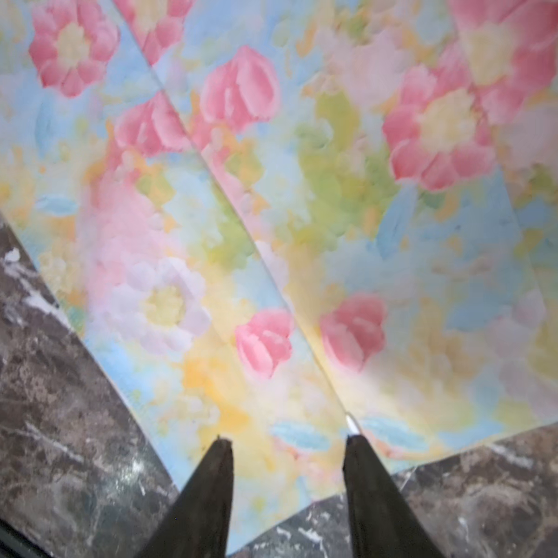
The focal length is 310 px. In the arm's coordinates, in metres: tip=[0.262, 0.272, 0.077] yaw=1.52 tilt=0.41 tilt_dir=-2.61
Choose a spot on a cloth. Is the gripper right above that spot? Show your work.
Cloth: at (390, 212)
Spot straight below the gripper: (314, 374)
Error right in the image ≈ 0.031 m
Error up in the image ≈ 0.071 m
Image right, in the arm's axes = (cos(yaw), sin(yaw)) = (cos(1.52), sin(1.52)) = (0.051, 0.999)
Image up, in the arm's axes = (-sin(yaw), cos(yaw)) = (-0.999, 0.051)
Move = error right × image right + error up × image up = 0.031 × (0.051, 0.999) + 0.071 × (-0.999, 0.051) = (-0.069, 0.035) m
Goal = tip + move = (0.262, 0.272) + (-0.069, 0.035) = (0.193, 0.307) m
Length of the move = √((-0.069)² + 0.035²) = 0.077 m
Lined up (within 0.02 m)? 0.077 ≥ 0.02, so no
